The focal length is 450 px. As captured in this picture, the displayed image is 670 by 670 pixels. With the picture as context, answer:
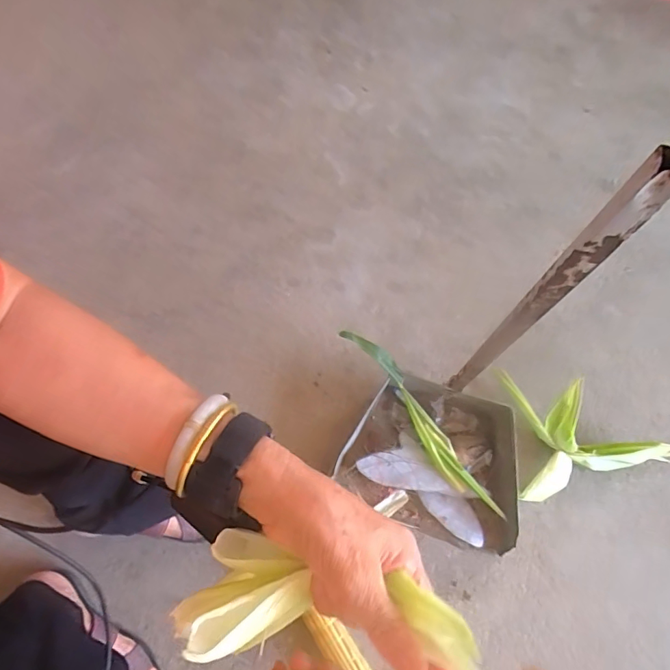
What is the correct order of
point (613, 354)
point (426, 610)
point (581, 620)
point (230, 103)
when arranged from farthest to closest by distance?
point (230, 103) > point (613, 354) > point (581, 620) > point (426, 610)

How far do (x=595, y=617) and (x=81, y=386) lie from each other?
2.694ft

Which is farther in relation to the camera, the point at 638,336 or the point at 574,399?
the point at 638,336

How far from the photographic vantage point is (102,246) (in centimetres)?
99.9

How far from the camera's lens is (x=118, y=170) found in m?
1.066

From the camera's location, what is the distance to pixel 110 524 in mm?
595

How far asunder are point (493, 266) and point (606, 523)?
56.7 cm

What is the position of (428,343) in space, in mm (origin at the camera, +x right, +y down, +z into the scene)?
(190, 23, 919)

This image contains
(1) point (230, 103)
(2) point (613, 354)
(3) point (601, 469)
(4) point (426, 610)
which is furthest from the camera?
(1) point (230, 103)

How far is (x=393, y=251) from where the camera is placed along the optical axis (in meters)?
1.033

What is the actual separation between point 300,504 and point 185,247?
0.838 m

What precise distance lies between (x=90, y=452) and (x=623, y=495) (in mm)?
841

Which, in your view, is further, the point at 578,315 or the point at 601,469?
the point at 578,315

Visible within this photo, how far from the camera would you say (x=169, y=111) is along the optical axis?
115.5 centimetres

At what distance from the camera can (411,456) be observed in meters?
0.739

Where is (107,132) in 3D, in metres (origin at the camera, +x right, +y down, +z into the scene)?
(-0.547, -0.480, 1.112)

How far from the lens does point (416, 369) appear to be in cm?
89.5

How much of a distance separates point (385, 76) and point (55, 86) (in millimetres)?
857

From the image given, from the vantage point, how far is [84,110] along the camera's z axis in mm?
1149

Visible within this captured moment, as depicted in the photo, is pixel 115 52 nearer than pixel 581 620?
No

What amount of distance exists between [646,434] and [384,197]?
738 millimetres

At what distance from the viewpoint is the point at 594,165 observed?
1.190 metres

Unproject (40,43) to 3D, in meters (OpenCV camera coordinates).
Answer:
(-0.787, -0.769, 1.252)
